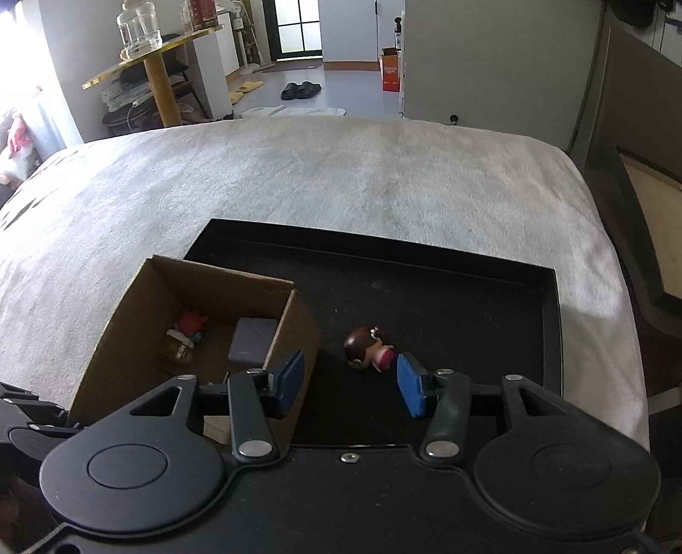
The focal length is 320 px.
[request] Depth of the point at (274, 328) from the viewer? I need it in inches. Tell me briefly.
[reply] Approximately 9.4 in.
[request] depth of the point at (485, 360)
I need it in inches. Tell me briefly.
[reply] 10.2 in, roughly.
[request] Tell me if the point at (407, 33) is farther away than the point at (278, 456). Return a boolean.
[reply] True
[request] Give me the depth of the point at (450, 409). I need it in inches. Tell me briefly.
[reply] 2.8 in.
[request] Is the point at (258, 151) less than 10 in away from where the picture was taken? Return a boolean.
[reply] False
